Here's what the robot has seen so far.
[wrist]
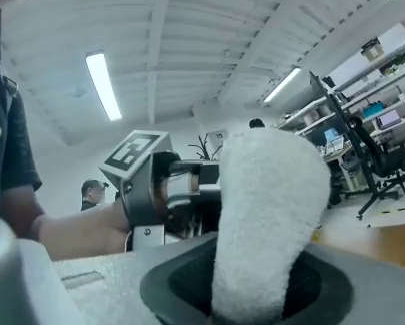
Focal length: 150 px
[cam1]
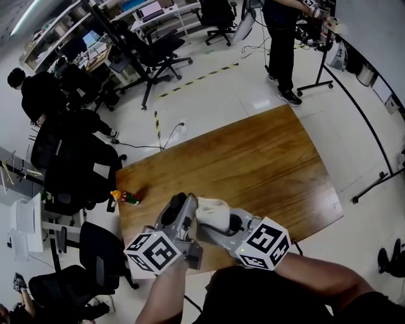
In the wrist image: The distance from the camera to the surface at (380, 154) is eighty-eight centimetres.
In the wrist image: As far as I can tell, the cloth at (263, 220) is six centimetres from the camera.
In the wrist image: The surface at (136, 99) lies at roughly two hundred sixty-three centimetres from the camera.
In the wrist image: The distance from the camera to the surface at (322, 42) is one hundred ninety-two centimetres.
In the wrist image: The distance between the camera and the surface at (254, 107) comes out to three hundred ninety-two centimetres.
